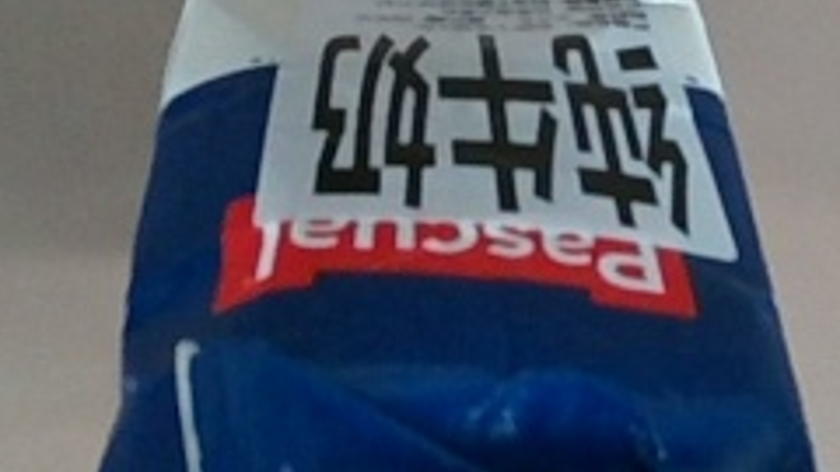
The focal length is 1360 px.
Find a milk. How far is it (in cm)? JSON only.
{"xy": [453, 288], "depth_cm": 13.1}
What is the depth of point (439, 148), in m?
0.150
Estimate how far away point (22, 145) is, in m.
0.289
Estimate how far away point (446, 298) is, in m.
0.129
